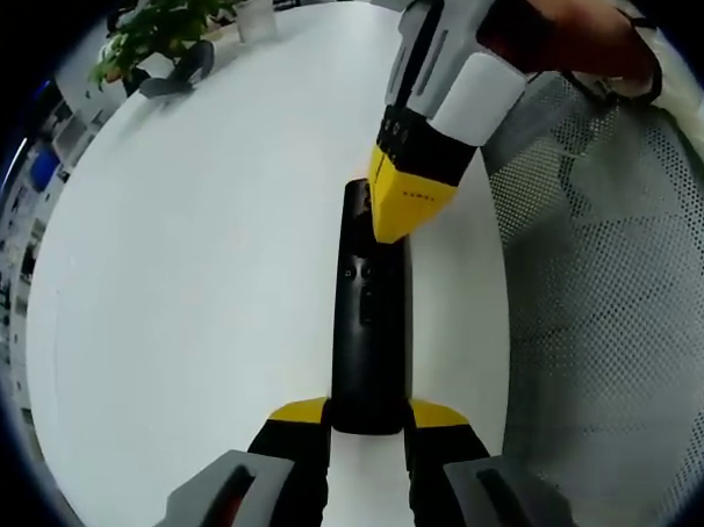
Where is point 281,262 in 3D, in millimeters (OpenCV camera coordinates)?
(-46, -1, 156)

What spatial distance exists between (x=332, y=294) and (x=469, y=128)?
0.12 meters

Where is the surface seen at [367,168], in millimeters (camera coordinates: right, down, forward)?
(11, -73, 180)

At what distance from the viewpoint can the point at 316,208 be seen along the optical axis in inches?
6.65

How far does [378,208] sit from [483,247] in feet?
0.29

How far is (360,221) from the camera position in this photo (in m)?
0.15

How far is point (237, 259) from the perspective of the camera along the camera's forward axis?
0.16 m

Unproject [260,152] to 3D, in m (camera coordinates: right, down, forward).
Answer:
(-0.084, -0.101, 0.196)

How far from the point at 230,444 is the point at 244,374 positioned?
0.05m

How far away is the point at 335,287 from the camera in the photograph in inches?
5.81

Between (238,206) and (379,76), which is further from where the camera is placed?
(379,76)

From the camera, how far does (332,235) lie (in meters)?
0.16

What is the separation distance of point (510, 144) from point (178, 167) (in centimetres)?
33.2

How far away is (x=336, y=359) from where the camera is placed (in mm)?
125

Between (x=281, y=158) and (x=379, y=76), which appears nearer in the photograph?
(x=281, y=158)

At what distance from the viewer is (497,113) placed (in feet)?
0.18

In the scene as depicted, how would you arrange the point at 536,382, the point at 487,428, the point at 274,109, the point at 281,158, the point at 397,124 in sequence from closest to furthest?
the point at 397,124, the point at 487,428, the point at 536,382, the point at 281,158, the point at 274,109

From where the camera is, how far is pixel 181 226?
175 mm

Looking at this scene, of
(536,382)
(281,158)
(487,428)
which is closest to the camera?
(487,428)

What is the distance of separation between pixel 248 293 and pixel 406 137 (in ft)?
0.42

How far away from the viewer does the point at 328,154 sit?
188 mm

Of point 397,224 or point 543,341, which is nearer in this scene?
point 397,224

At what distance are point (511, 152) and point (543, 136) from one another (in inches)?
1.43
